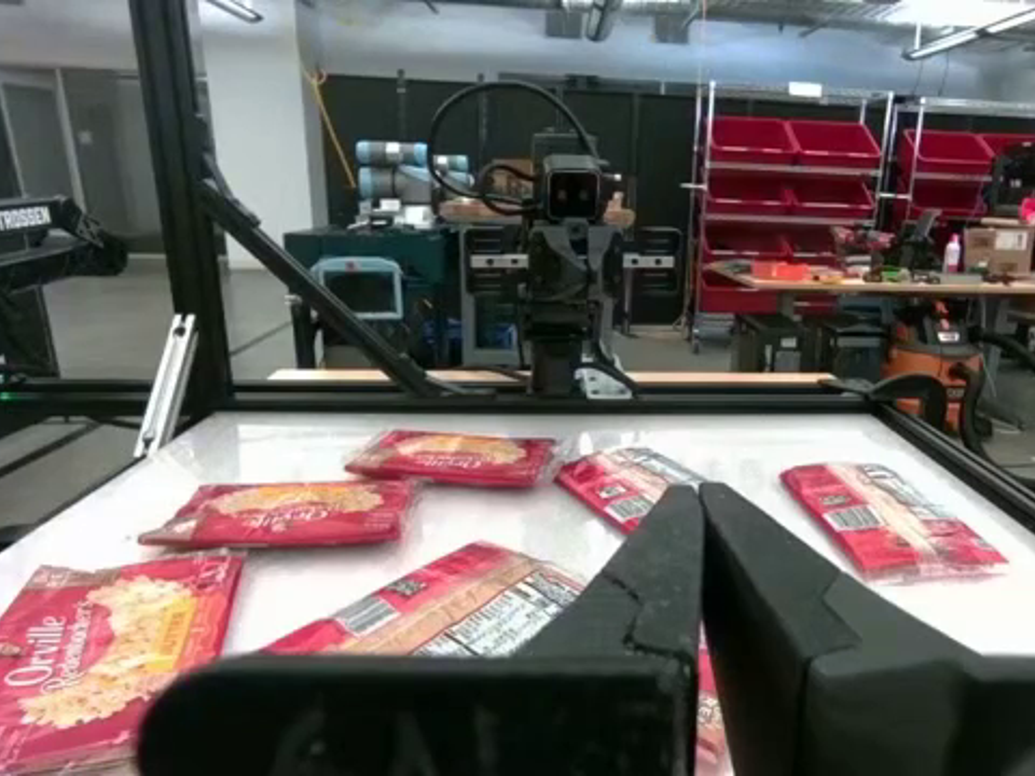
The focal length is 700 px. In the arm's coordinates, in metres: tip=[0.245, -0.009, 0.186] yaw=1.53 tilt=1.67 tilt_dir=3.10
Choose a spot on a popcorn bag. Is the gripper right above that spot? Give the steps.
Popcorn bag: at (100, 632)
Where the gripper would land: below the image
Gap right in the image ≈ -0.276 m
Gap up in the image ≈ 0.208 m
Image right, in the arm's axes = (cos(yaw), sin(yaw)) = (cos(1.53), sin(1.53)) = (0.041, 0.999)
Image up, in the arm's axes = (-sin(yaw), cos(yaw)) = (-0.999, 0.041)
Move = gap right × image right + gap up × image up = -0.276 × (0.041, 0.999) + 0.208 × (-0.999, 0.041) = (-0.219, -0.267) m
Goal = tip + move = (0.245, -0.009) + (-0.219, -0.267) = (0.026, -0.276) m
Length of the move = √((-0.219)² + (-0.267)²) = 0.345 m
Lined up (within 0.02 m)? 0.345 ≥ 0.02, so no
